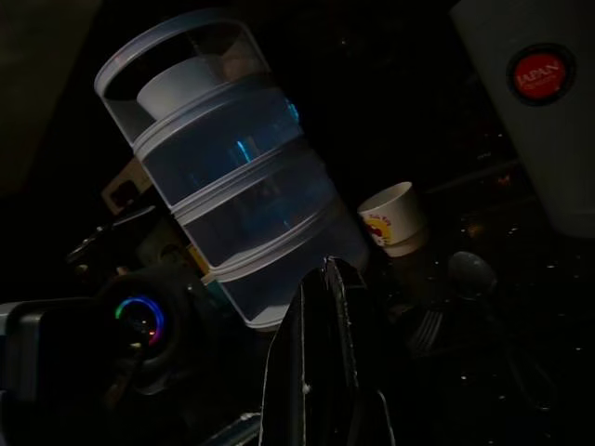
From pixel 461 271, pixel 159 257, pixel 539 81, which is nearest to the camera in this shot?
pixel 539 81

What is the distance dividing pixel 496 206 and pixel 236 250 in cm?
36.2

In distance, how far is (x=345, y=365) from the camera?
0.225 feet

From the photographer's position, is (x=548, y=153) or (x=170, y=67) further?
(x=170, y=67)

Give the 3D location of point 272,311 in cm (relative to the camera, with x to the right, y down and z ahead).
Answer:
(-3.5, 14.1, 55.2)

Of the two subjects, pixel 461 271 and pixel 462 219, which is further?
pixel 462 219

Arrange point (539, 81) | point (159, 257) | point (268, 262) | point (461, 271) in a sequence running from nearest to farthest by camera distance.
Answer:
1. point (539, 81)
2. point (461, 271)
3. point (268, 262)
4. point (159, 257)

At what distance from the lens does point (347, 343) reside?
0.07 m

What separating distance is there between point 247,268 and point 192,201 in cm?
11.6

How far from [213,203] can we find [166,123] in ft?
0.39

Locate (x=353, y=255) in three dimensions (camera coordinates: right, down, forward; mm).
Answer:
(82, 57, 538)

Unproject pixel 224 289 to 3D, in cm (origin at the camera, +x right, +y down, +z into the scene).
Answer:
(-10.4, 10.6, 54.3)

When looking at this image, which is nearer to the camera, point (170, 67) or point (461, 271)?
point (461, 271)

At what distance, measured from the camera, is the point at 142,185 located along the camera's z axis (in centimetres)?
92.8

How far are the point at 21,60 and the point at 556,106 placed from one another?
2.724ft

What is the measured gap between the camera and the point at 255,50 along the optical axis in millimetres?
524

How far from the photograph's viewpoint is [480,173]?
48.7cm

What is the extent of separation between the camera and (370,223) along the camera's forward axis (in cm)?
51.1

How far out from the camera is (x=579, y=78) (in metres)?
0.28

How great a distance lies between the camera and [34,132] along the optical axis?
97.0cm

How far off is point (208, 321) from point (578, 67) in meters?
0.50

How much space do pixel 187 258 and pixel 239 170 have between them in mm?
343

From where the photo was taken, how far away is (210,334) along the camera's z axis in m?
0.53
